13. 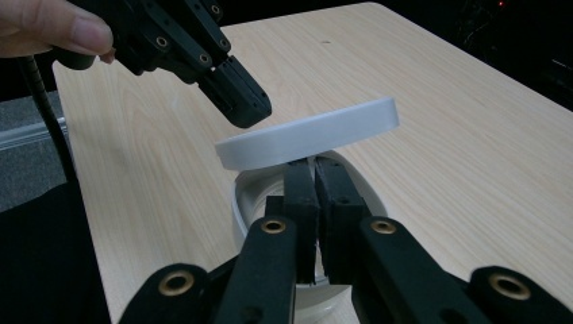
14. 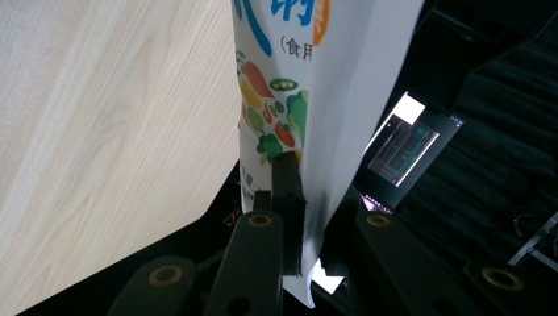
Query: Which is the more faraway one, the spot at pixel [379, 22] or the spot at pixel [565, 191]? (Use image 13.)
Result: spot at pixel [379, 22]
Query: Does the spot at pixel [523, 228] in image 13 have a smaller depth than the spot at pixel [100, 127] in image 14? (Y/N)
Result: N.
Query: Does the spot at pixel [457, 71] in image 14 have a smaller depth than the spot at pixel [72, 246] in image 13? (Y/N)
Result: N.
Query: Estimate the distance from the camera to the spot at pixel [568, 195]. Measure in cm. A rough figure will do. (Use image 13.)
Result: 31
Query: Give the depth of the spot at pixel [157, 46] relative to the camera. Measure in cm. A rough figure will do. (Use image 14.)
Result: 23
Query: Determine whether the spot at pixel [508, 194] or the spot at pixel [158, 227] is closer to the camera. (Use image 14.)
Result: spot at pixel [158, 227]
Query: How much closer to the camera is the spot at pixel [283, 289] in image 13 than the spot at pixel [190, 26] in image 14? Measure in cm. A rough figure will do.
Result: 19
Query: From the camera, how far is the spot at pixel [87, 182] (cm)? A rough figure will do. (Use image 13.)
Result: 26
